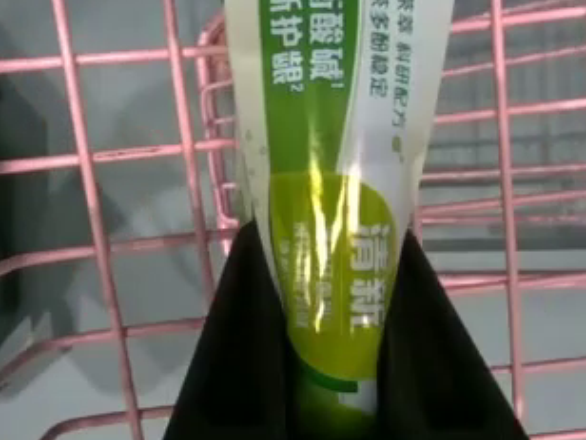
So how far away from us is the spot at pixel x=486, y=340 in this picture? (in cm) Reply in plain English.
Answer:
The estimated depth of the spot at pixel x=486, y=340 from the camera is 80.0 centimeters.
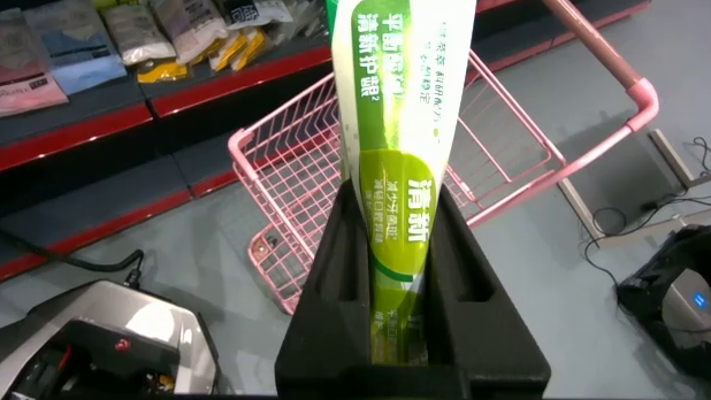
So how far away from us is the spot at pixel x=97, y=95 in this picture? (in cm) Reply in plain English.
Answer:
The estimated depth of the spot at pixel x=97, y=95 from the camera is 77.9 centimeters.
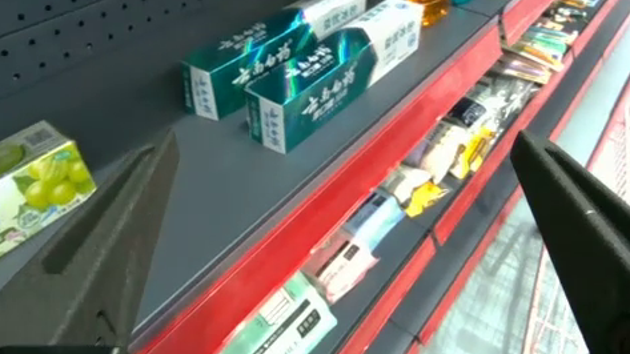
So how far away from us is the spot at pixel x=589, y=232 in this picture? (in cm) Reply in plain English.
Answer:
The estimated depth of the spot at pixel x=589, y=232 from the camera is 9.6 centimeters.
